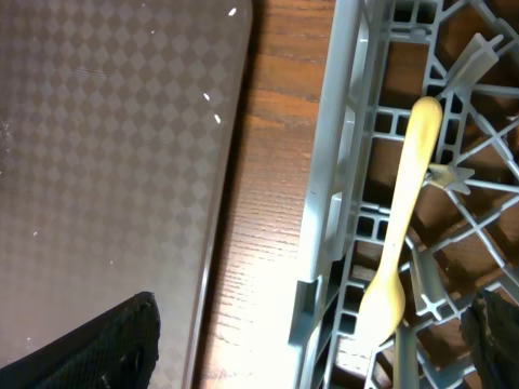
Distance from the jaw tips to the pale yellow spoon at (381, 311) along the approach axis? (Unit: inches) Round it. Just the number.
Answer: 4
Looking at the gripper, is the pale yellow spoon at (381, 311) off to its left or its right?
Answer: right
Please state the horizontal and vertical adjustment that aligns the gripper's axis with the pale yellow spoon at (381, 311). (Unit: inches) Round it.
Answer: right 2; down 3
